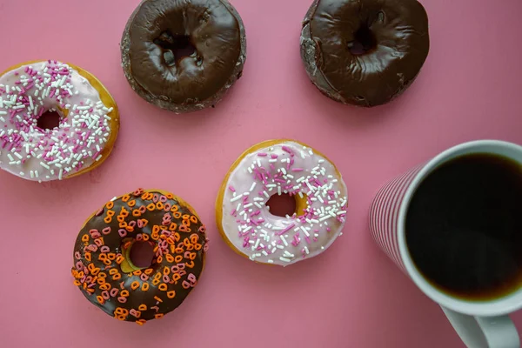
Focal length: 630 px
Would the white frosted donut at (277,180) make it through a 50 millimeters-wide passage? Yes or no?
No.
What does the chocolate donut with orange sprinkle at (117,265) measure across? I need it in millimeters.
89 millimeters.
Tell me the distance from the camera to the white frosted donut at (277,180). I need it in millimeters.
418 millimeters.
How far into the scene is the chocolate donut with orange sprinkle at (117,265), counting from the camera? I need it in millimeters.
415 millimeters.
